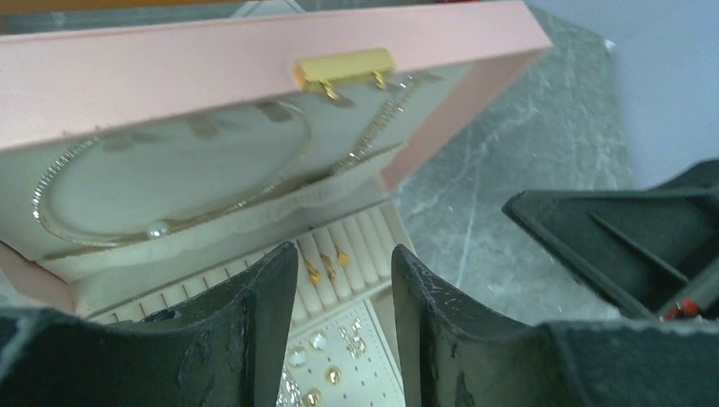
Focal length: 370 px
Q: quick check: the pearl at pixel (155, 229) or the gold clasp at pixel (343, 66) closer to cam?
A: The gold clasp.
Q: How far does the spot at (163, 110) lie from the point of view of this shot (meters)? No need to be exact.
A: About 0.08 meters.
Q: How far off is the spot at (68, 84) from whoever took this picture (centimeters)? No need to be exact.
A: About 8 centimeters.
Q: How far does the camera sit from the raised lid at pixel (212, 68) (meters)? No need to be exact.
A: About 0.09 meters.
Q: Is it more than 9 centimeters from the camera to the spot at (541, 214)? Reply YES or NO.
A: YES.
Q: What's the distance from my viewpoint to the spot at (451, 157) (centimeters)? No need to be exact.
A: About 46 centimeters.
